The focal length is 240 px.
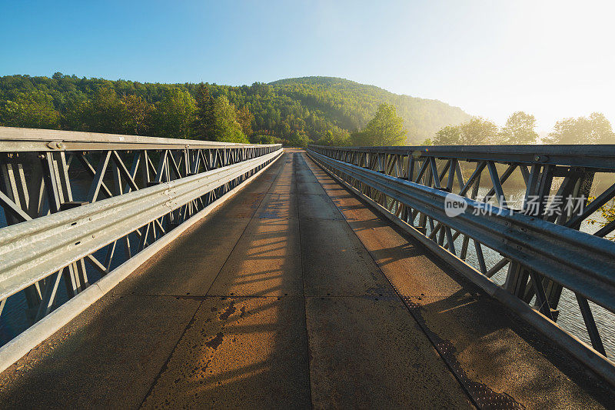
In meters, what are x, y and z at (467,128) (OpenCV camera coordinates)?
(43.66, -20.94, 65.62)

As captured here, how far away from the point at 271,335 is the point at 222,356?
46cm

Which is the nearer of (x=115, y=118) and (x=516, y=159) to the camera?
(x=516, y=159)

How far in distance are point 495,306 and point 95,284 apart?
4.62 metres

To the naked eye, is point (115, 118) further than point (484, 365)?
Yes

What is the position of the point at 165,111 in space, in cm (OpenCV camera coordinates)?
(-3757, -2484, 6381)

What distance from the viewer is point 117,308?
8.48 ft

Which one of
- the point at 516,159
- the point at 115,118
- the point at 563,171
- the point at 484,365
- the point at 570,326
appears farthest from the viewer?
the point at 115,118

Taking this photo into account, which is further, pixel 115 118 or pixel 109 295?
pixel 115 118

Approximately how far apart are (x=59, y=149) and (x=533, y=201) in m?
4.96

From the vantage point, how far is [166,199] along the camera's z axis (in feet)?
13.5

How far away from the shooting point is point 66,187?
2.64 metres

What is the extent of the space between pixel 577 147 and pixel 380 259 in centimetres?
260

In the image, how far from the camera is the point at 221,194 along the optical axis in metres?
9.59

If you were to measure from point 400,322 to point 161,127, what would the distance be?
7511 cm

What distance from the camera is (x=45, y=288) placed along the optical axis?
101 inches

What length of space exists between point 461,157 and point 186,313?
4391mm

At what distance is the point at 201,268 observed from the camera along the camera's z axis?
11.5 ft

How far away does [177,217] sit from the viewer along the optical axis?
5445mm

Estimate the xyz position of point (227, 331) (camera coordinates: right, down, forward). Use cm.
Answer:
(-78, 123, 234)

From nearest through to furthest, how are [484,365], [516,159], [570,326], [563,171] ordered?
[484,365]
[563,171]
[516,159]
[570,326]

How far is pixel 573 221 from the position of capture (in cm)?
227

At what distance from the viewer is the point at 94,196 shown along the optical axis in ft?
9.75
